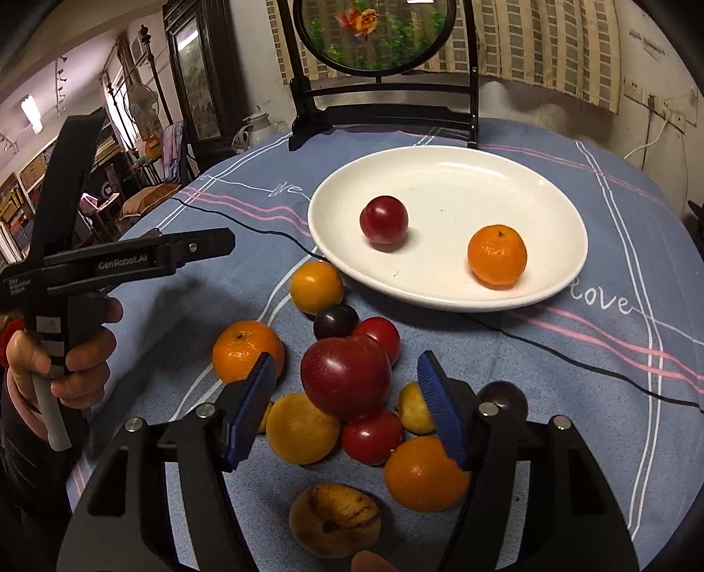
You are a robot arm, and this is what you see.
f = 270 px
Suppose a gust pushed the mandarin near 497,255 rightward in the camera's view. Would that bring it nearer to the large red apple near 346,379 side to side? no
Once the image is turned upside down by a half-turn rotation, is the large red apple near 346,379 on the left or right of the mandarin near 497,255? right
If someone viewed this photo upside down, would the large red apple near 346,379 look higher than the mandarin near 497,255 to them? yes
